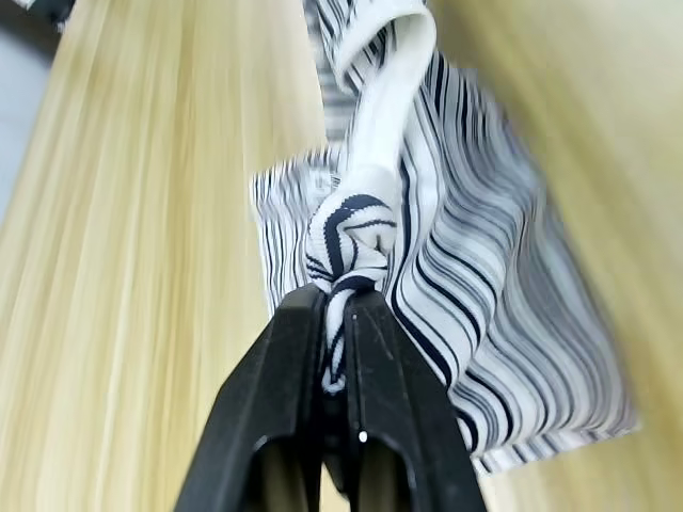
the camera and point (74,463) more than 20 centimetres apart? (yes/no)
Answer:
yes
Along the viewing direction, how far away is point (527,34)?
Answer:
approx. 24.7 centimetres
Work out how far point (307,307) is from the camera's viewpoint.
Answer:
approx. 7.2 centimetres
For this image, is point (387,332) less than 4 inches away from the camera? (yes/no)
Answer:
yes
